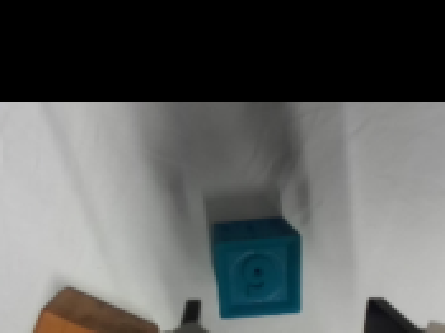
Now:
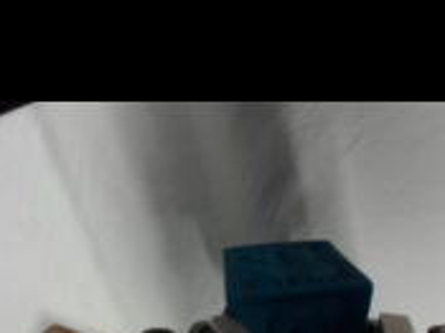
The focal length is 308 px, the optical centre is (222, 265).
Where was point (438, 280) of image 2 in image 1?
[425, 263]
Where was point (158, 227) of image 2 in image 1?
[170, 200]
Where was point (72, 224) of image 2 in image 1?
[87, 193]
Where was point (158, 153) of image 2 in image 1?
[173, 128]
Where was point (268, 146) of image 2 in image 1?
[279, 126]
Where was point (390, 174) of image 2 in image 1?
[391, 160]
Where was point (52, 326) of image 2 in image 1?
[65, 288]
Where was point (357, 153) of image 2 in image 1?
[362, 139]
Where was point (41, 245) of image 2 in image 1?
[57, 211]
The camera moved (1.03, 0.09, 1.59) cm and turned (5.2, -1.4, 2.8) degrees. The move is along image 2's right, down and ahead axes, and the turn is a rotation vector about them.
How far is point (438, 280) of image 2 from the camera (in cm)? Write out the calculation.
Same point in image 1: (425, 263)
Lens distortion: small
Corrected for the turn = (425, 263) rotated by (-5.2, 1.4, -2.8) degrees = (437, 281)
Disparity in x = 437 − 438 = -1 px, too small to triangulate
Depth ≈ 23.4 cm
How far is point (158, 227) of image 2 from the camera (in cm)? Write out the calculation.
Same point in image 1: (170, 200)
Lens distortion: small
Corrected for the turn = (170, 200) rotated by (-5.2, 1.4, -2.8) degrees = (176, 231)
Disparity in x = 176 − 158 = 18 px
Pixels from centre = 176 − 222 = -46 px
Depth = (focal length × move right − pixels from centre × move ahead) ÷ disparity = (308 × 1.03 − (-46) × 1.59) ÷ 18 = (317.24 − (-73.14)) ÷ 18 = 390.38 ÷ 18 = 21.7 cm
